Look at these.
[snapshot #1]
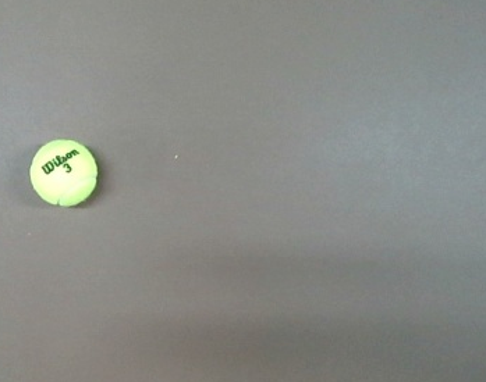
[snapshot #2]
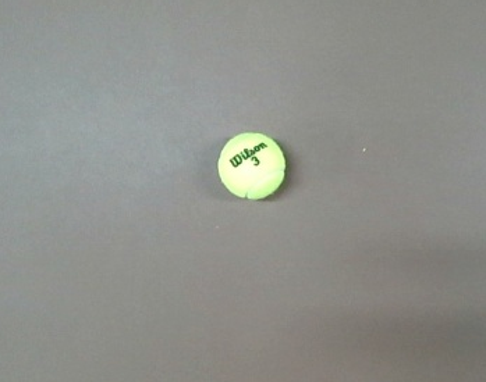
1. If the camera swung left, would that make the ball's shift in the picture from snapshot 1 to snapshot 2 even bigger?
Yes
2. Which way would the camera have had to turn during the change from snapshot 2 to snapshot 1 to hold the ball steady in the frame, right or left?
Left
